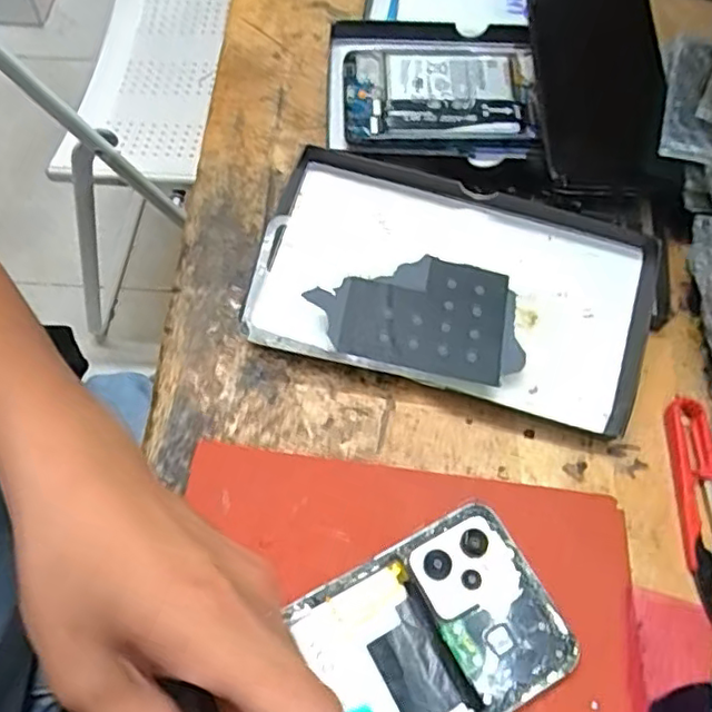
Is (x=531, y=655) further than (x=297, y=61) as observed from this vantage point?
No

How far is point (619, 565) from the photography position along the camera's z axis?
1.016ft

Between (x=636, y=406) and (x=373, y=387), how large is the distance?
132 millimetres

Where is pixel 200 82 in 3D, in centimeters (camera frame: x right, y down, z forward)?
(-20.3, -35.8, 85.1)

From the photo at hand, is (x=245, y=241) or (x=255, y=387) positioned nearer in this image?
(x=255, y=387)

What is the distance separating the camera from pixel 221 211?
0.389 metres

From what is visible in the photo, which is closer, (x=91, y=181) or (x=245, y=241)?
(x=245, y=241)

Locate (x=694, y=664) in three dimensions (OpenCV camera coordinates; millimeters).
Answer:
(144, 131, 296)

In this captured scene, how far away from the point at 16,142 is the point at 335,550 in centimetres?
141.2

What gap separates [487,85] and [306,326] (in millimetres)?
189

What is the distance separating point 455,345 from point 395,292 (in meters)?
0.041

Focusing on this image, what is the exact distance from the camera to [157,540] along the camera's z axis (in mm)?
223

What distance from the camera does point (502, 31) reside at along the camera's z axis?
1.332 ft

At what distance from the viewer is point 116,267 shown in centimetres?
117.2

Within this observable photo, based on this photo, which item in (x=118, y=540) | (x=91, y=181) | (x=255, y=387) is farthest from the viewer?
(x=91, y=181)

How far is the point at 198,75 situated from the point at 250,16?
0.430 meters

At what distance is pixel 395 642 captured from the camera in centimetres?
27.9

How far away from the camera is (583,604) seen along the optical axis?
295mm

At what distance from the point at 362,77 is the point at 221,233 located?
128mm

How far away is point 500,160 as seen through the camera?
38.5 centimetres

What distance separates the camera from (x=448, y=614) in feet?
0.941

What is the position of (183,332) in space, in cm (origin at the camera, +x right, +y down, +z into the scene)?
(-9.3, -1.3, 35.3)

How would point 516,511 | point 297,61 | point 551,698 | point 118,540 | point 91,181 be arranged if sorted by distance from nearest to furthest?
point 118,540, point 551,698, point 516,511, point 297,61, point 91,181
